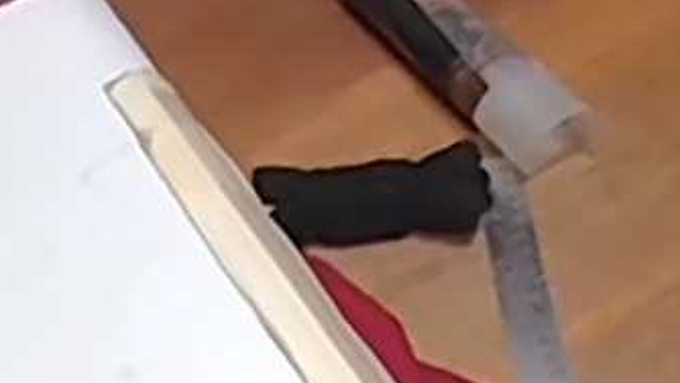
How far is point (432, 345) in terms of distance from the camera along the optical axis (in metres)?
0.796

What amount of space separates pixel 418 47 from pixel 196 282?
289 mm

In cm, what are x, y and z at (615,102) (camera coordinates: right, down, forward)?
(15.8, -5.1, 86.5)

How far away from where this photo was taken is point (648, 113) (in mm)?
861

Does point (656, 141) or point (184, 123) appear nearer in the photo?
point (184, 123)

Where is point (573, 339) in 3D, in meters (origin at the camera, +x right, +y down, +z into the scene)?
(0.122, 0.077, 0.793)

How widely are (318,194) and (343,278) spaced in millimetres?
63

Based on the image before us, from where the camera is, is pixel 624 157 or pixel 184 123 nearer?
pixel 184 123

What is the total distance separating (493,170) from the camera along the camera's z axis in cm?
84.8

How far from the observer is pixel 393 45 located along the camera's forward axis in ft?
2.934

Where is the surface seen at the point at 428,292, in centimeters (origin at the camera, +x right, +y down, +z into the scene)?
(4.7, 5.4, 81.3)

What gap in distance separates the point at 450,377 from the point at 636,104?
0.673 ft

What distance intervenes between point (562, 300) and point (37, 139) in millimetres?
294

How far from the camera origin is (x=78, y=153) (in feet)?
2.201

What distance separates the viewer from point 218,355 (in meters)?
0.615

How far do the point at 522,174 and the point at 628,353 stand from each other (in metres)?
0.124

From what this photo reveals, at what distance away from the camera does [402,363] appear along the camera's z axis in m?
0.768

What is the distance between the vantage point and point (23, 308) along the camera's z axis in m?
0.631

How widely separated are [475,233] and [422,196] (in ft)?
0.116

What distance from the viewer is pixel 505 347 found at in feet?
2.619
